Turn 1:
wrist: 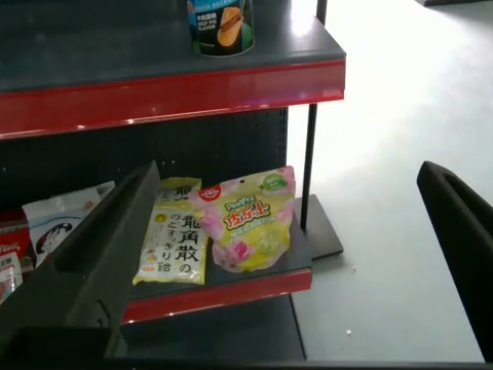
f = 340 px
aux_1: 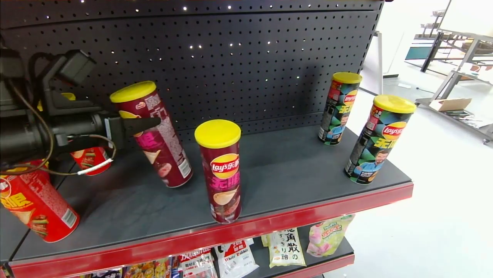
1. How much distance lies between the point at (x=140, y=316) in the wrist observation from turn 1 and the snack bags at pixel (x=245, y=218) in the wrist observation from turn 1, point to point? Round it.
28cm
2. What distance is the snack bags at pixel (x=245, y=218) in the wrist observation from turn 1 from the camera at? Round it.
57cm
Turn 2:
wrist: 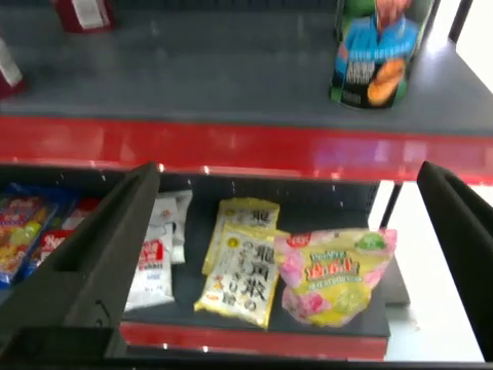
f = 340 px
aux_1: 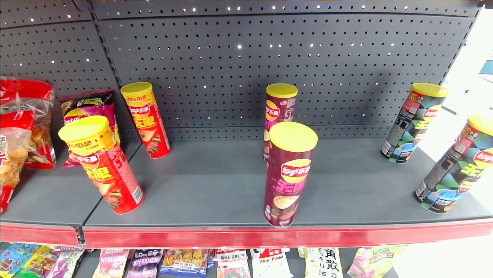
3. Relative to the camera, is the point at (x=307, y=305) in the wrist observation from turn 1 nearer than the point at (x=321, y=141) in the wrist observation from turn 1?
Yes
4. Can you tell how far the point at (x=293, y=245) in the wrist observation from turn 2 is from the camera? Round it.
48cm
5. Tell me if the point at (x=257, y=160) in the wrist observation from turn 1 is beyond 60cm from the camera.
Yes
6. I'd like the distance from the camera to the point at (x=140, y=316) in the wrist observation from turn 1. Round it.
63cm
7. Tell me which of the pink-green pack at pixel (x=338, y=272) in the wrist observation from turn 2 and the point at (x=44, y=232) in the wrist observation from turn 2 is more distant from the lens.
The point at (x=44, y=232) in the wrist observation from turn 2
